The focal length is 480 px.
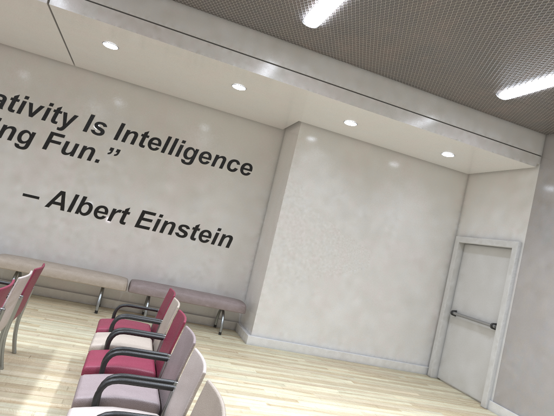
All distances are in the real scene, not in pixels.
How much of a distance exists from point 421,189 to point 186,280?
4.21 m

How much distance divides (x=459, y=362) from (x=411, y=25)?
534 centimetres

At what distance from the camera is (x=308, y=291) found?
24.8 feet

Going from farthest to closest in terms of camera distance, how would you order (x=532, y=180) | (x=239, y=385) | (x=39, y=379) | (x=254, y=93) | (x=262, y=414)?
(x=532, y=180)
(x=254, y=93)
(x=239, y=385)
(x=262, y=414)
(x=39, y=379)

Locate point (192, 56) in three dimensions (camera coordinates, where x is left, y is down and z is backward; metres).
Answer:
(1.00, -1.79, -5.68)

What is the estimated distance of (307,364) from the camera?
687 cm

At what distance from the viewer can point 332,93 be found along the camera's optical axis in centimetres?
602

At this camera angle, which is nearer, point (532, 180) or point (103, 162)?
point (532, 180)

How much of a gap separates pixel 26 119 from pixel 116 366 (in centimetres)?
525

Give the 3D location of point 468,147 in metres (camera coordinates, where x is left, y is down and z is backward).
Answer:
(-2.67, -0.86, -6.71)

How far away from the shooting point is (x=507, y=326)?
6775mm

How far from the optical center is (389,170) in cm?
797

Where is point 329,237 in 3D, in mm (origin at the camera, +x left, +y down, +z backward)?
(-843, 464, -7667)

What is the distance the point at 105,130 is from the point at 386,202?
4663 millimetres

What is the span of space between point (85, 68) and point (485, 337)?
23.9 feet

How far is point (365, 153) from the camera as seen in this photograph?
7847 mm

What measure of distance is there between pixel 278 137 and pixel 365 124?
1.95 metres

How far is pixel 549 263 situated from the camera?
6.36m

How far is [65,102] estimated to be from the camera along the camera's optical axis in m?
7.35

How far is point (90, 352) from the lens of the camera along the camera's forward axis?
363cm

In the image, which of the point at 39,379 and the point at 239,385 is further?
the point at 239,385

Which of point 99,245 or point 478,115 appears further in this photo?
point 99,245

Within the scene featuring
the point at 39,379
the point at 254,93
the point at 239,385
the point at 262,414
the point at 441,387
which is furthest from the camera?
the point at 441,387
